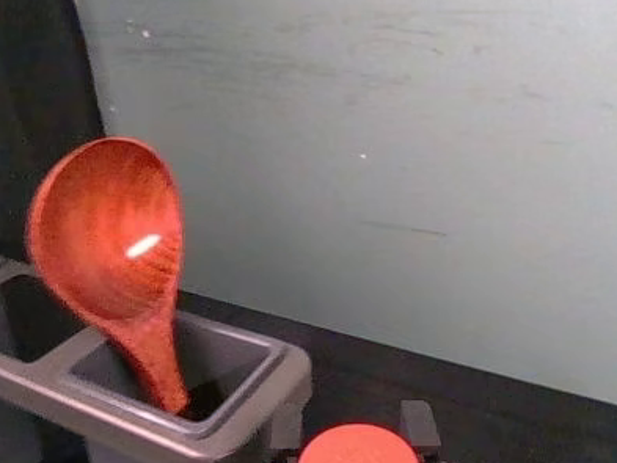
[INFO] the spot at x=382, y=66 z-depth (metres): 0.708
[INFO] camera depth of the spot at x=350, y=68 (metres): 0.725
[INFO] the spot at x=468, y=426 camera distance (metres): 0.410
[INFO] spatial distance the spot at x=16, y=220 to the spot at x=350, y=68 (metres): 0.579
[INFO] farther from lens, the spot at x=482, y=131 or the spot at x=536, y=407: spot at x=482, y=131
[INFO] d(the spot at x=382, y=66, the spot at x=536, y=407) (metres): 0.426
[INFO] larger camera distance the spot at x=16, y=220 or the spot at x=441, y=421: spot at x=16, y=220
